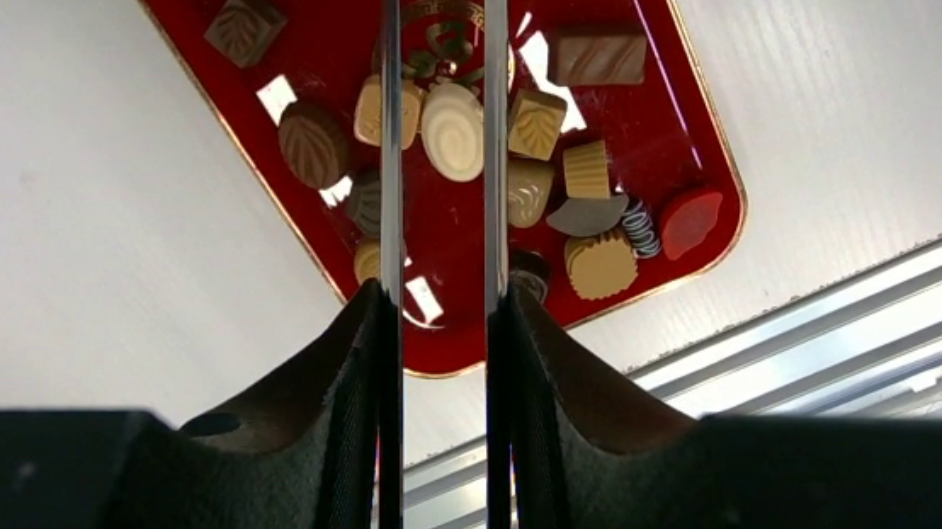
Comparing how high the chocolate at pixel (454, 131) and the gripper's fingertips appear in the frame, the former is higher.
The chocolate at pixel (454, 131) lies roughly 0.119 metres from the fingertips.
